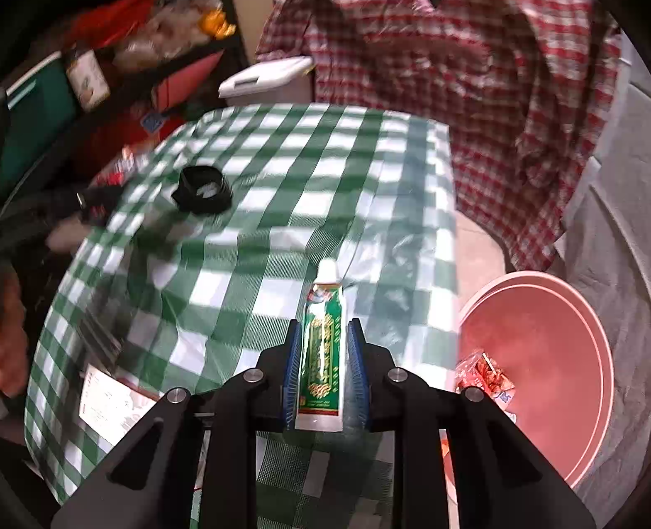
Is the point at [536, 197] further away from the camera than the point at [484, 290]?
yes

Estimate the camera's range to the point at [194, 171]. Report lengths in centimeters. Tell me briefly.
Roughly 22.8 cm.

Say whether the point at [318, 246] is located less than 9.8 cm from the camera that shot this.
no

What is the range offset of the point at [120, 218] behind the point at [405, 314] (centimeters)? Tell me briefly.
Close to 10.8 cm.

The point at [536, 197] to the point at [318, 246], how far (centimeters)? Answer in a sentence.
That's roughly 47.5 cm.

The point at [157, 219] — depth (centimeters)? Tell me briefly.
22.7 cm from the camera.

